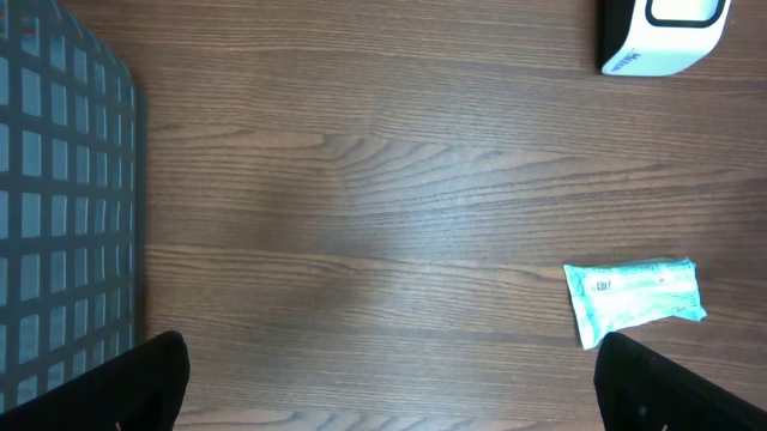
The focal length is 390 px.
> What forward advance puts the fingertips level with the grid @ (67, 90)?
The grid @ (67, 90): 20.0 cm.
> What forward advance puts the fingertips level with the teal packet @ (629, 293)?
The teal packet @ (629, 293): 25.4 cm.
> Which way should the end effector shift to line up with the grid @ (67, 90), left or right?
Left, that's it.
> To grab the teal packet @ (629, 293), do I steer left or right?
It's right for the teal packet @ (629, 293).
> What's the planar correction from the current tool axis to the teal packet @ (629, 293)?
You'd move 25.3 cm right and 17.5 cm down.
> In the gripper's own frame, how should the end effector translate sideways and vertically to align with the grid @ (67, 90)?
It's 21.4 cm left and 3.5 cm up in the gripper's frame.
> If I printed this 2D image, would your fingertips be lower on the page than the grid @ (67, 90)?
Yes.
